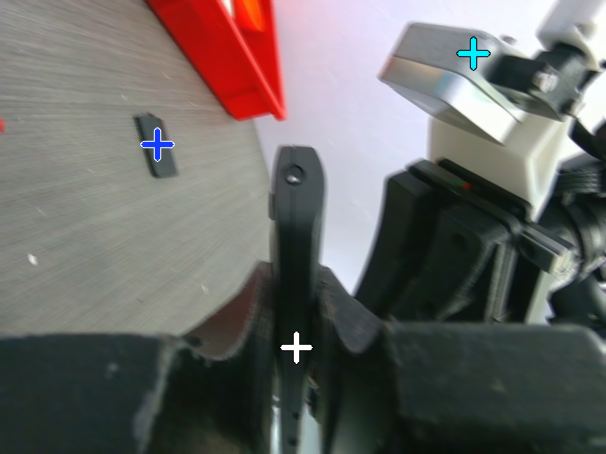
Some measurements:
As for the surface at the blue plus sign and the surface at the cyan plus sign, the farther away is the surface at the blue plus sign.
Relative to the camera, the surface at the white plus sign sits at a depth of 118 mm.
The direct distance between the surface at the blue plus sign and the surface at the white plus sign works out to 288 mm.
